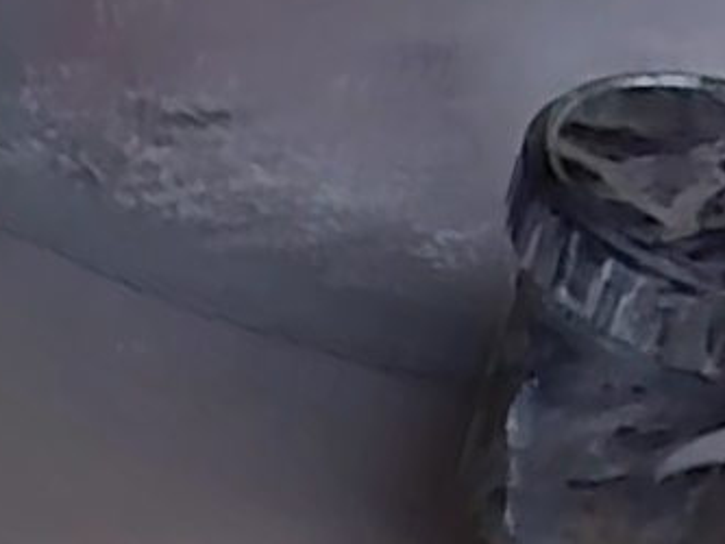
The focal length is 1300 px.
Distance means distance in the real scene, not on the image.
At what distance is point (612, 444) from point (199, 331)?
1.460 meters

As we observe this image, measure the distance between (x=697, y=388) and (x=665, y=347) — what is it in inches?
0.67

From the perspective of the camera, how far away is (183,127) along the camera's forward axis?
176.7cm

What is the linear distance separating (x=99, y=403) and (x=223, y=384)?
218 mm

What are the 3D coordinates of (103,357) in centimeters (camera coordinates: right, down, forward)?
(-36.8, 12.2, 182.4)

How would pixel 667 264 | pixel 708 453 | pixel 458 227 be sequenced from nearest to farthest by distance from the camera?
pixel 667 264 < pixel 708 453 < pixel 458 227

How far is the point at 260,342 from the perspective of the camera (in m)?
1.709

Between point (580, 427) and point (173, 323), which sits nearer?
point (580, 427)

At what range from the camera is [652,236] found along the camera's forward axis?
275mm

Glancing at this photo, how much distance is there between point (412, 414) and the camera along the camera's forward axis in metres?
1.674

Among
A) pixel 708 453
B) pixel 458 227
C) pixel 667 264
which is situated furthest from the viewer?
pixel 458 227

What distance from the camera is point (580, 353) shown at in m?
0.296

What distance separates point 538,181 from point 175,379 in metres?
1.544

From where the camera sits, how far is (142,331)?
1773 mm

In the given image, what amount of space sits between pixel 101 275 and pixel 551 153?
5.130 feet

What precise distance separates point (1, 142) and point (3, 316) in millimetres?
265

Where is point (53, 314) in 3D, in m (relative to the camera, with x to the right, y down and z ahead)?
(-0.447, 0.061, 1.855)

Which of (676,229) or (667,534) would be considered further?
(667,534)

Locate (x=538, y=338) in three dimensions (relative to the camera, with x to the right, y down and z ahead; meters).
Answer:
(0.041, 0.016, 0.307)

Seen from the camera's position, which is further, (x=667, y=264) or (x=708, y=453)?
(x=708, y=453)

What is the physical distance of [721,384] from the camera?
277 mm

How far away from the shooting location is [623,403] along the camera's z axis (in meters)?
0.295

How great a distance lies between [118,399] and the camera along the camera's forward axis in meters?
1.845
